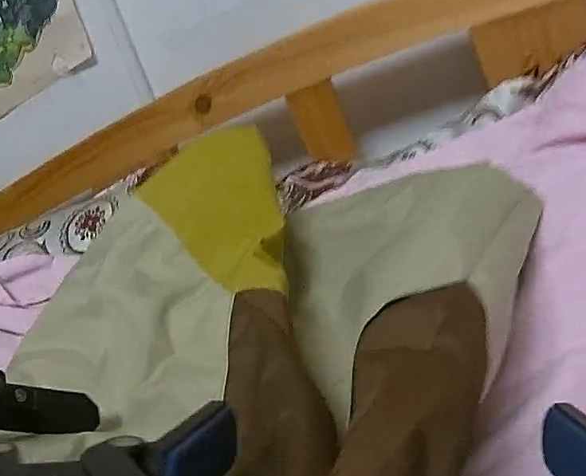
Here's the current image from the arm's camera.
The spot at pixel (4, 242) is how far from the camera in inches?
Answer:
I'd say 23.8 in.
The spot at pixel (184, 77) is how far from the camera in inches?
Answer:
I'd say 27.0 in.
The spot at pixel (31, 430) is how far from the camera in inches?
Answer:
I'd say 8.5 in.
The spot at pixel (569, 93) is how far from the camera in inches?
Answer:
I'd say 15.8 in.
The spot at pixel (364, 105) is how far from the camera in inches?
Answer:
I'd say 23.5 in.
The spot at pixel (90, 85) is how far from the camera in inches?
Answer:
I'd say 28.3 in.
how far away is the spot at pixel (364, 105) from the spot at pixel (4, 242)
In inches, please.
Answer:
16.5 in or so.
